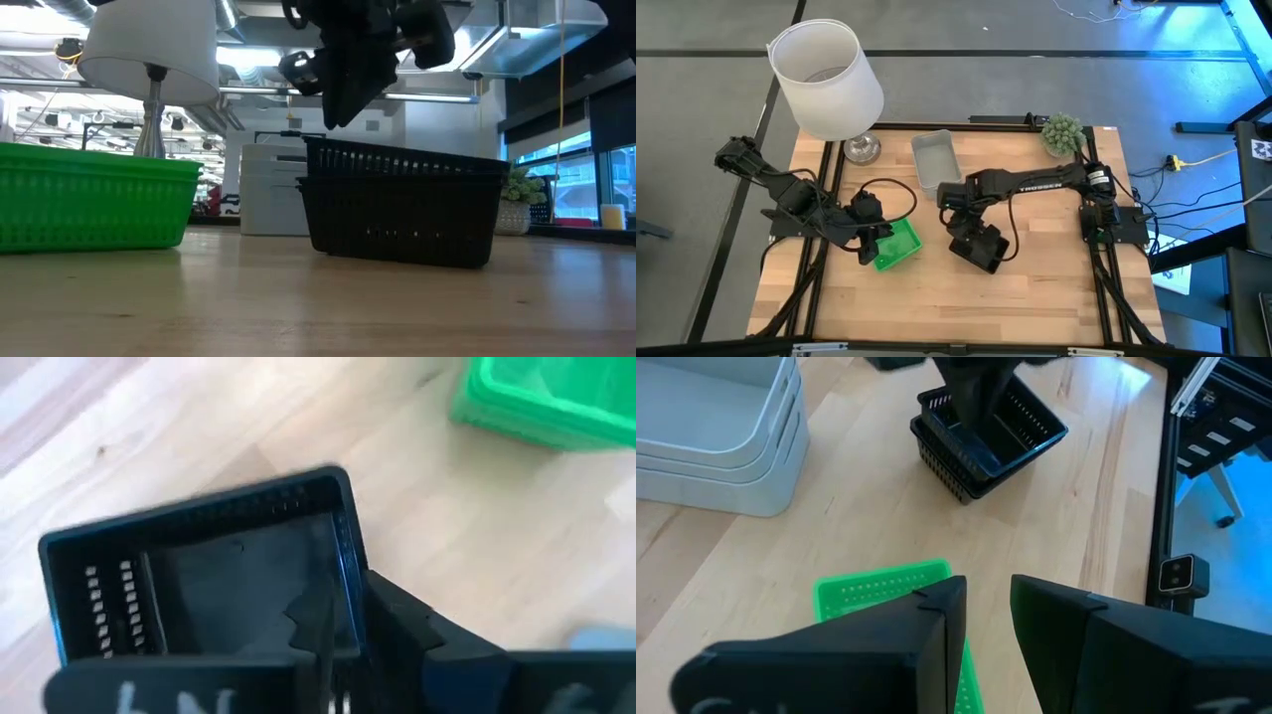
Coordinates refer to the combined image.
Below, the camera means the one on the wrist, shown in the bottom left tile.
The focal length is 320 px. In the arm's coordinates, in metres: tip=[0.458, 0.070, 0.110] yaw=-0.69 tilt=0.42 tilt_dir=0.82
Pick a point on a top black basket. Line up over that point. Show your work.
Top black basket: pixel (198, 575)
Spot straight below the gripper: (329, 573)
Error right in the picture ≈ -0.090 m
Error up in the picture ≈ -0.002 m
Picture right, in the arm's axes = (cos(yaw), sin(yaw)) = (cos(-0.69), sin(-0.69)) = (0.771, -0.637)
Picture up, in the arm's axes = (-sin(yaw), cos(yaw)) = (0.637, 0.771)
Move = error right · picture right + error up · picture up = -0.090 · (0.771, -0.637) + (-0.002) · (0.637, 0.771) = (-0.071, 0.056) m
Goal = tip + move = (0.458, 0.070) + (-0.071, 0.056) = (0.387, 0.126) m
Distance to move = √((-0.071)² + 0.056²) = 0.090 m
Lined up already (within 0.02 m)? 0.090 ≥ 0.02, so no
